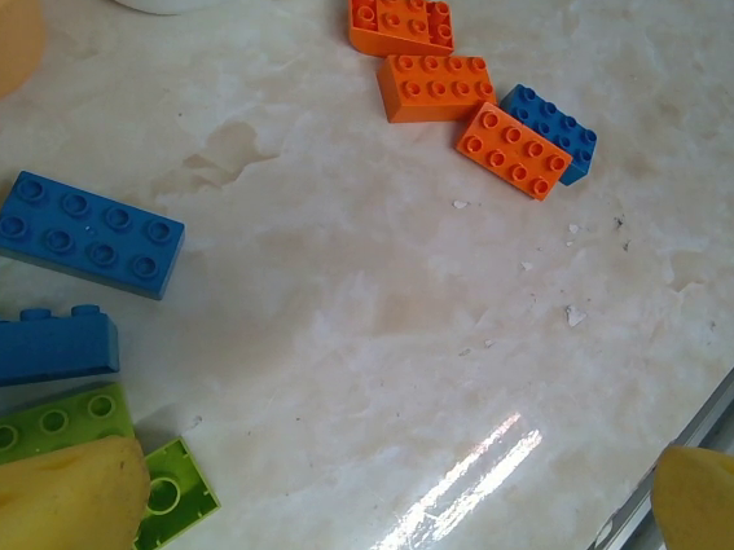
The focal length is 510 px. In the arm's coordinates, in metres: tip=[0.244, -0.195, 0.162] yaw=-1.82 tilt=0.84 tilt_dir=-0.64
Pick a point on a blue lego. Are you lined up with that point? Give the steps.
Blue lego: at (52, 225)
Where the gripper would land, going straight down: (268, 450)
Gap right in the picture ≈ -0.093 m
Gap up in the picture ≈ 0.084 m
Picture right, in the arm's axes = (cos(yaw), sin(yaw)) = (cos(-1.82), sin(-1.82)) = (-0.247, -0.969)
Picture up, in the arm's axes = (-sin(yaw), cos(yaw)) = (0.969, -0.247)
Move = gap right × picture right + gap up × picture up = -0.093 × (-0.247, -0.969) + 0.084 × (0.969, -0.247) = (0.104, 0.069) m
Target = tip + move = (0.244, -0.195) + (0.104, 0.069) = (0.348, -0.126) m
Distance to move = √(0.104² + 0.069²) = 0.125 m
Lined up (within 0.02 m)? 0.125 ≥ 0.02, so no
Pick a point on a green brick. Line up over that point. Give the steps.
Green brick: at (181, 498)
Where the gripper would land, going straight down: (268, 450)
Gap right in the picture ≈ -0.034 m
Gap up in the picture ≈ -0.018 m
Picture right, in the arm's axes = (cos(yaw), sin(yaw)) = (cos(-1.82), sin(-1.82)) = (-0.247, -0.969)
Picture up, in the arm's axes = (-sin(yaw), cos(yaw)) = (0.969, -0.247)
Move = gap right × picture right + gap up × picture up = -0.034 × (-0.247, -0.969) + (-0.018) × (0.969, -0.247) = (-0.009, 0.037) m
Target = tip + move = (0.244, -0.195) + (-0.009, 0.037) = (0.235, -0.158) m
Distance to move = √((-0.009)² + 0.037²) = 0.038 m
Lined up before the move (within 0.02 m)? 0.038 ≥ 0.02, so no
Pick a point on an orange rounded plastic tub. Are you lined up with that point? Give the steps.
Orange rounded plastic tub: at (18, 26)
Where the gripper would land, going straight down: (268, 450)
Gap right in the picture ≈ -0.111 m
Gap up in the picture ≈ 0.149 m
Picture right, in the arm's axes = (cos(yaw), sin(yaw)) = (cos(-1.82), sin(-1.82)) = (-0.247, -0.969)
Picture up, in the arm's axes = (-sin(yaw), cos(yaw)) = (0.969, -0.247)
Move = gap right × picture right + gap up × picture up = -0.111 × (-0.247, -0.969) + 0.149 × (0.969, -0.247) = (0.172, 0.071) m
Target = tip + move = (0.244, -0.195) + (0.172, 0.071) = (0.416, -0.124) m
Distance to move = √(0.172² + 0.071²) = 0.186 m
Lined up (within 0.02 m)? 0.186 ≥ 0.02, so no
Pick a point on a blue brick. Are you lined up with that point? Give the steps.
Blue brick: at (38, 348)
Where the gripper would land, going straight down: (268, 450)
Gap right in the picture ≈ -0.087 m
Gap up in the picture ≈ 0.034 m
Picture right, in the arm's axes = (cos(yaw), sin(yaw)) = (cos(-1.82), sin(-1.82)) = (-0.247, -0.969)
Picture up, in the arm's axes = (-sin(yaw), cos(yaw)) = (0.969, -0.247)
Move = gap right × picture right + gap up × picture up = -0.087 × (-0.247, -0.969) + 0.034 × (0.969, -0.247) = (0.054, 0.076) m
Target = tip + move = (0.244, -0.195) + (0.054, 0.076) = (0.298, -0.119) m
Distance to move = √(0.054² + 0.076²) = 0.093 m
Lined up (within 0.02 m)? 0.093 ≥ 0.02, so no
